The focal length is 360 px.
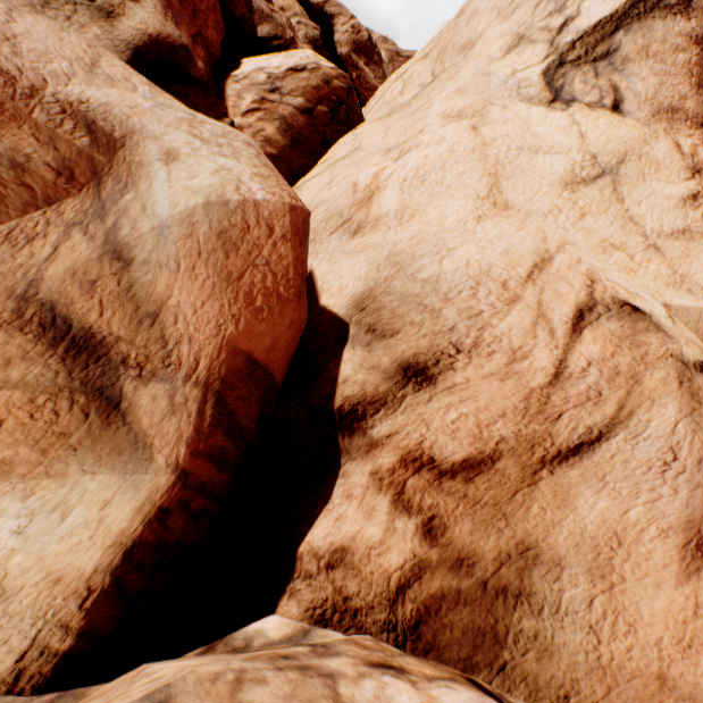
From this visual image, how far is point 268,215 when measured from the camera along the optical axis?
3454mm

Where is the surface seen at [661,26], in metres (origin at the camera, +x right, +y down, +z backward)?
(5.49, -5.75, -6.44)

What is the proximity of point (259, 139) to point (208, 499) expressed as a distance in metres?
6.74

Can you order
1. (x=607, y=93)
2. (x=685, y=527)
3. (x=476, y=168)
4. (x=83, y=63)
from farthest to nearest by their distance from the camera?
(x=607, y=93) → (x=476, y=168) → (x=83, y=63) → (x=685, y=527)

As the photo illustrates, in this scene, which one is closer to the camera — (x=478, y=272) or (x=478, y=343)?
(x=478, y=343)

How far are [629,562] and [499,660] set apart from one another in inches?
58.0

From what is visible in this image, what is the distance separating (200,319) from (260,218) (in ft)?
3.58

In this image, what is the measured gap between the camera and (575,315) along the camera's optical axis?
3.82 metres

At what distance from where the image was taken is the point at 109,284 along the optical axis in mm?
3455

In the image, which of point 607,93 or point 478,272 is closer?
point 478,272

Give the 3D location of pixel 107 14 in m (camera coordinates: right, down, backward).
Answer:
(-3.25, -4.49, -4.90)

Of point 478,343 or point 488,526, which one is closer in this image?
point 488,526

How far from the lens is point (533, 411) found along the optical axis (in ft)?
11.9

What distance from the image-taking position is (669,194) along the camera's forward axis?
17.2ft

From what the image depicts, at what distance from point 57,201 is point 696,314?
294 inches

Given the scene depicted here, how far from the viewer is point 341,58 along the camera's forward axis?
86.7ft

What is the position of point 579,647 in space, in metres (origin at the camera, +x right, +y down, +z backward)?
(2.00, 2.59, -3.14)

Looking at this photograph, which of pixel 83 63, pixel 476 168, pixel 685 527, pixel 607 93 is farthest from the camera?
pixel 607 93

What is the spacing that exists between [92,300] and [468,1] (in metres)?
11.6

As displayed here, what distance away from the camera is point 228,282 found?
328 cm

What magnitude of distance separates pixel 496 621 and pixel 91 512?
12.1 ft

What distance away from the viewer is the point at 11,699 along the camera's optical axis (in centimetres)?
249

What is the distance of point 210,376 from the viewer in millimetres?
3262
